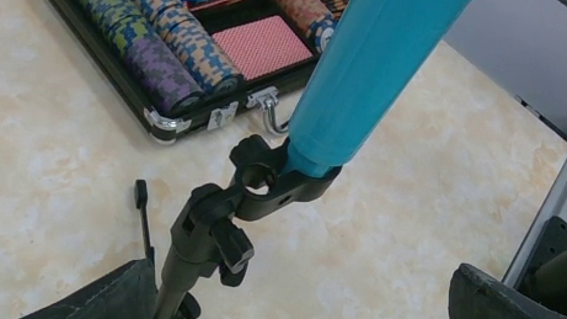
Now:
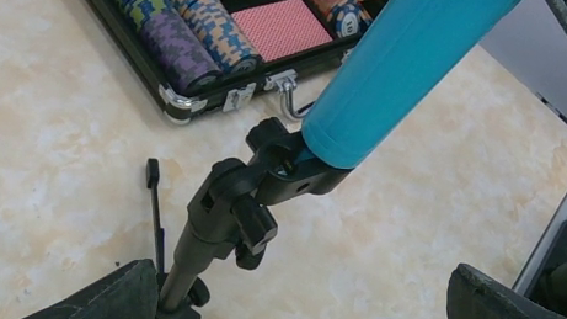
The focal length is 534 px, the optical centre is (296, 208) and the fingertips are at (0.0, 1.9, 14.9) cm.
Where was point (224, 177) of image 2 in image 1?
[202, 202]
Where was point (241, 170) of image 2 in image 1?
[218, 195]
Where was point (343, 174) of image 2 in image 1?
[326, 182]
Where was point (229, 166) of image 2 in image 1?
[206, 192]
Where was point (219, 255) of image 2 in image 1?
[204, 274]
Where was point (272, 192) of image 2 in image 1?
[254, 209]
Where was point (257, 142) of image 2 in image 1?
[240, 159]
